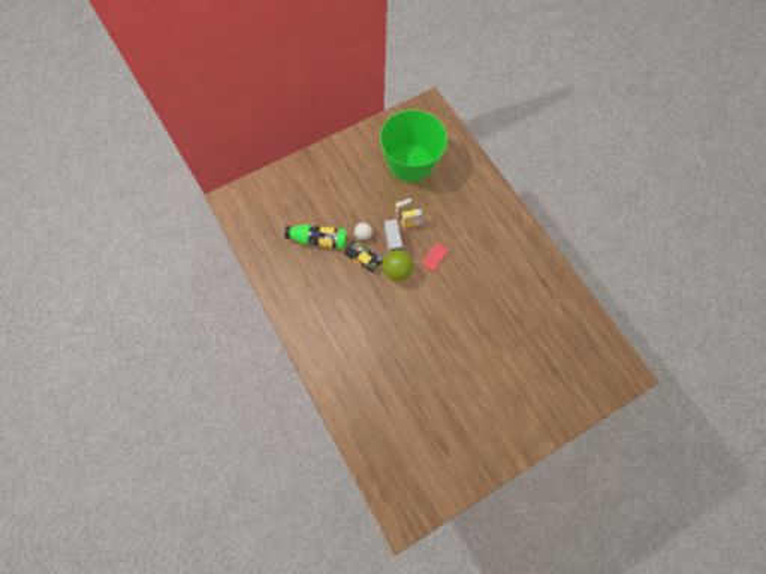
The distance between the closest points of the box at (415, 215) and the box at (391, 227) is 1.8 cm.
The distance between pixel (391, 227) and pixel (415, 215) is 6.2 cm.
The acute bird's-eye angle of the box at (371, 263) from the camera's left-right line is 35°.
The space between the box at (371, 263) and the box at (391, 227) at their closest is 2.0 cm.
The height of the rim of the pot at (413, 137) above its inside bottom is 10.2 cm.
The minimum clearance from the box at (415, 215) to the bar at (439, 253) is 6.0 cm.
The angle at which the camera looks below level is 70°.
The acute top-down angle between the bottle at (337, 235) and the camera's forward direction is 86°.
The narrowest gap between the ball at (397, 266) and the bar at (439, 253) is 3.0 cm.
